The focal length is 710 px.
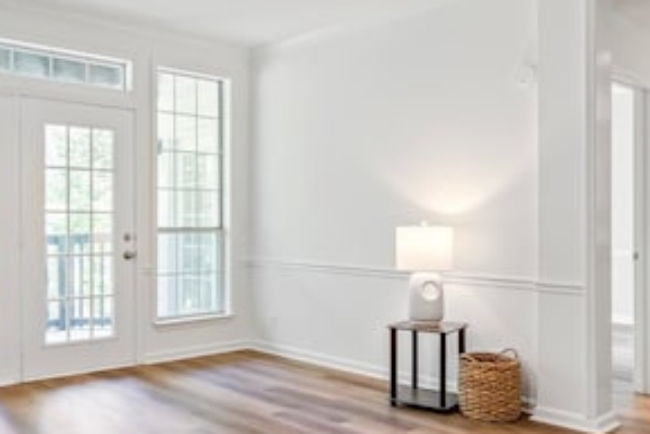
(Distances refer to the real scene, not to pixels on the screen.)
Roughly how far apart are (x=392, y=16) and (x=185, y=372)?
9.77ft

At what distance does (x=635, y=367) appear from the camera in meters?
5.01

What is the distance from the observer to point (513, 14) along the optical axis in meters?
4.37

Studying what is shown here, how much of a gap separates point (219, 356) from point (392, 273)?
5.57ft

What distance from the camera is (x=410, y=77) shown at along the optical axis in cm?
496

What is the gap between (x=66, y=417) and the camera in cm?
395

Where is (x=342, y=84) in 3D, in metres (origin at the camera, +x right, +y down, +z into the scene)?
(0.12, -1.01, 5.42)

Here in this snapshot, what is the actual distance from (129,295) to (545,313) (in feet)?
9.89

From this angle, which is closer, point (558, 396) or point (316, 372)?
point (558, 396)

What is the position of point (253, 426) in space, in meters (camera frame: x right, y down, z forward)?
(-0.41, 1.16, 3.87)

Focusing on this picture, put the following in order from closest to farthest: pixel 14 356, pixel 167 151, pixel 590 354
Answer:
pixel 590 354, pixel 14 356, pixel 167 151

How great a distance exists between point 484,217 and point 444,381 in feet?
3.44

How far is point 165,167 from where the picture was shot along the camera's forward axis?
5665mm

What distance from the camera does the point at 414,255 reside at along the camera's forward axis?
4.47 m

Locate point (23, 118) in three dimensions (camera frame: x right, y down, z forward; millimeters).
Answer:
(-2095, -685, 4725)

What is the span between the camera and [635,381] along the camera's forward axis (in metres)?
4.99

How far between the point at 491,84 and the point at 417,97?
577mm

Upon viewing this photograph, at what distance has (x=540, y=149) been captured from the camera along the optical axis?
13.6 ft

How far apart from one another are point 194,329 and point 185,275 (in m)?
0.45

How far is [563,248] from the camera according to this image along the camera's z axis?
4.03 metres

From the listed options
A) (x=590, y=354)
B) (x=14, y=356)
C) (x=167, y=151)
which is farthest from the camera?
(x=167, y=151)

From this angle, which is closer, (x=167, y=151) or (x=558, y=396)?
(x=558, y=396)

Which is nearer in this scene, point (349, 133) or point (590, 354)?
point (590, 354)
